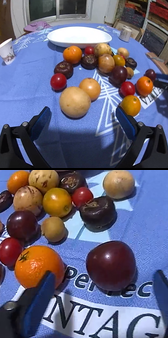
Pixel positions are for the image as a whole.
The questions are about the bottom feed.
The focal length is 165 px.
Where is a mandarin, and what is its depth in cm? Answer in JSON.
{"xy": [38, 267], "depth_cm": 12.3}
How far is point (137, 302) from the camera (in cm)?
11.8
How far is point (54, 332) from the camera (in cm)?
11.4
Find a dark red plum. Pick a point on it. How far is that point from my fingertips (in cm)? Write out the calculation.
Where the fingertips would meet: at (106, 275), depth ≈ 12.9 cm
Dark red plum: at (110, 264), depth ≈ 11.6 cm
Forward = object depth - fingertip depth = 11.6 - 12.9 = -1.3 cm
Right of the fingertips ≈ 0.3 cm
Down from the fingertips ≈ -1.2 cm
Total distance = √(forward² + right² + down²) = √((-1.3)² + 0.3² + (-1.2)²) = 1.8 cm
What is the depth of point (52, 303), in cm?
13.4
